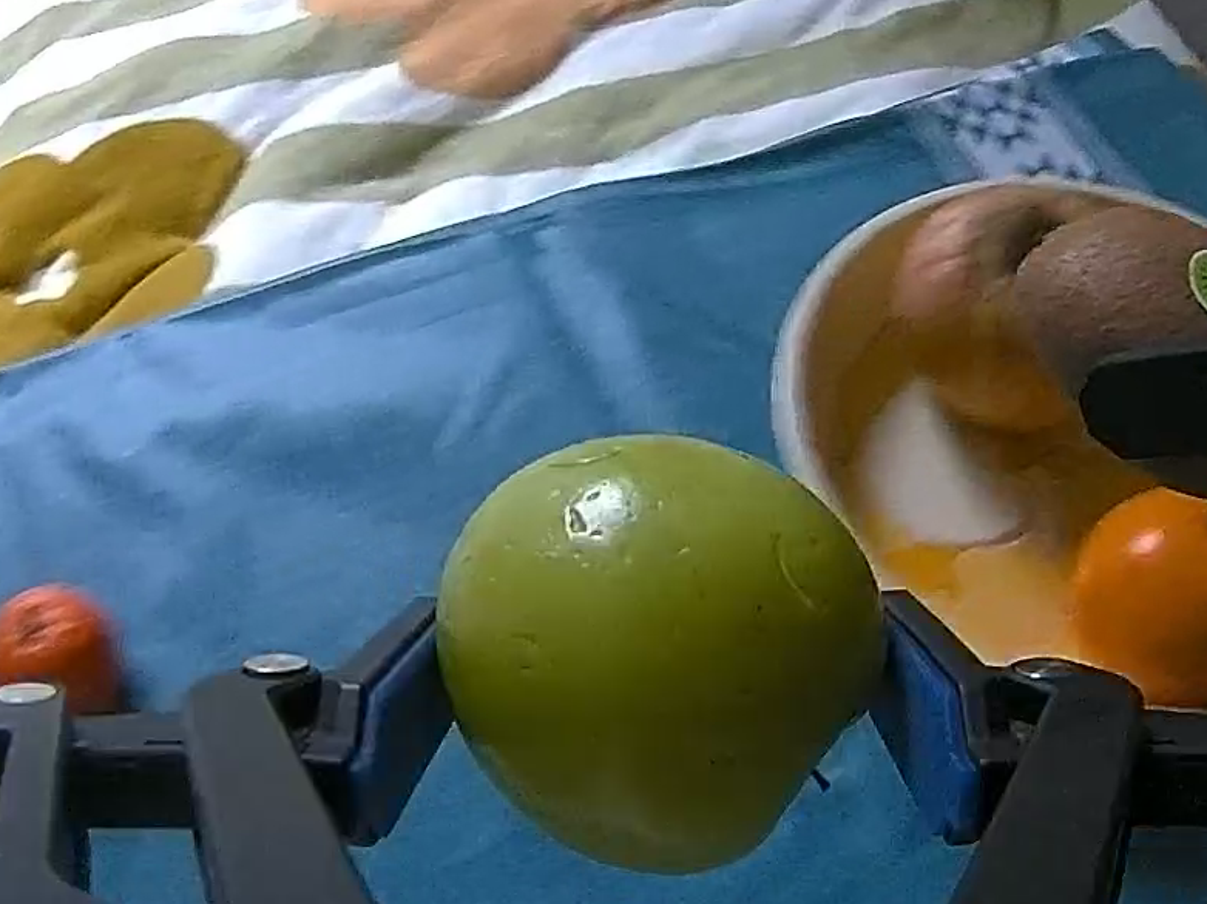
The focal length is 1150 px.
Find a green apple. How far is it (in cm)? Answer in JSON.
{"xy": [655, 650], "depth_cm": 11.3}
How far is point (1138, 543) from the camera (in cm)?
26.6
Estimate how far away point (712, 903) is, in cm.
25.4
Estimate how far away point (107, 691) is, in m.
0.272
